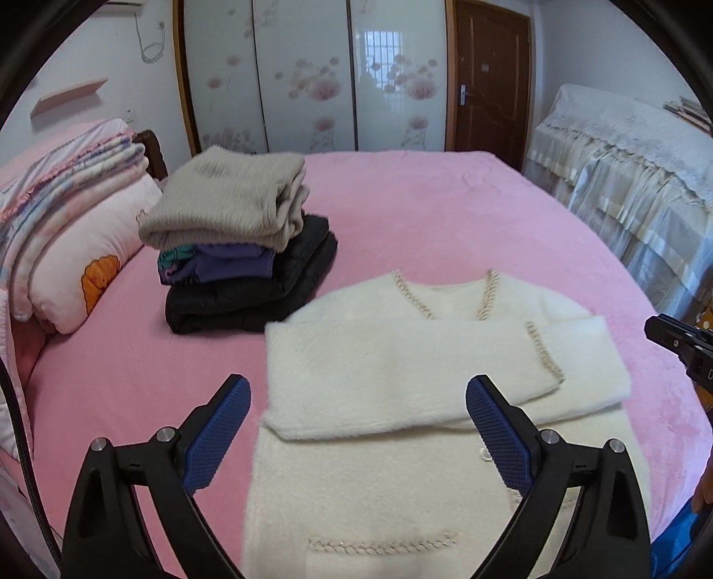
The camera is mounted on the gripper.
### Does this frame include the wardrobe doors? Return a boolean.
True

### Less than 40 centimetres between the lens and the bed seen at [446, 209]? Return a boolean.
False

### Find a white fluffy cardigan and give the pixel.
[401, 356]

